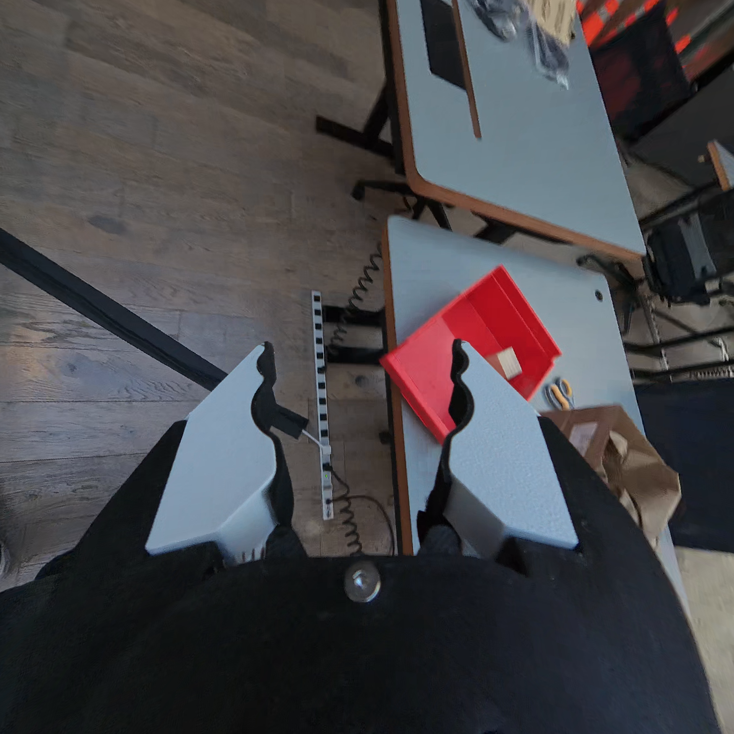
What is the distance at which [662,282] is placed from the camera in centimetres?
191.9

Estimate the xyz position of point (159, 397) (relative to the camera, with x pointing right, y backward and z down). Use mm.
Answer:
(-692, -1027, 100)

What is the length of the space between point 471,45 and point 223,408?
1.009 m

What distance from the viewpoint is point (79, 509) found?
2.897 ft

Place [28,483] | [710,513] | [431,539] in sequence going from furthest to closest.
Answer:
[28,483]
[710,513]
[431,539]

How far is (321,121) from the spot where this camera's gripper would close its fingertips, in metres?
1.876

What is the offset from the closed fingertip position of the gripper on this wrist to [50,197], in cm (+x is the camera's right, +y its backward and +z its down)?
(-105.0, -87.1, -54.9)

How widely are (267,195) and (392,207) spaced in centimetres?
66.4

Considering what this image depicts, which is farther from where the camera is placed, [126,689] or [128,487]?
[128,487]

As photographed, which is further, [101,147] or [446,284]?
[101,147]

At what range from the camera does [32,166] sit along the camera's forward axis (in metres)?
1.021

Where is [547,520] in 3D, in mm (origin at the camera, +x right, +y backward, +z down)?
(37, -63, 31)

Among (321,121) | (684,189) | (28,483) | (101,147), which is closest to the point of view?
(28,483)

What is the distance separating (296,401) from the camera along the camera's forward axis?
1.218m

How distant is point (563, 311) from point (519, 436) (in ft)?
2.876

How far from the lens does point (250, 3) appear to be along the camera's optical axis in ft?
5.159

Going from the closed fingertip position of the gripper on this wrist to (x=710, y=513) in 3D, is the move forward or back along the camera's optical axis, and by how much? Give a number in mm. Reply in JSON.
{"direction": "forward", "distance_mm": 643}

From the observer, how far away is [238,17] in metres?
1.522

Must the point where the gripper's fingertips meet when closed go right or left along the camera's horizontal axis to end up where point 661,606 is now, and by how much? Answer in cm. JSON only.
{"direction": "right", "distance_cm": 5.0}

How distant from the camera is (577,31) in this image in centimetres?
100.6

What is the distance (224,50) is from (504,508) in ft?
7.090

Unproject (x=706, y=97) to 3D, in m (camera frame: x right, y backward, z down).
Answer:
(3.116, -2.828, -2.473)

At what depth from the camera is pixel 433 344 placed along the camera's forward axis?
1.932 ft

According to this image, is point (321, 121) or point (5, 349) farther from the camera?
point (321, 121)

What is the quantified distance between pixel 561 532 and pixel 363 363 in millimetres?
1304

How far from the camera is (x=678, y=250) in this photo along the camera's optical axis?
6.131 feet

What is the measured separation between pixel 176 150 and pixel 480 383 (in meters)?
1.646
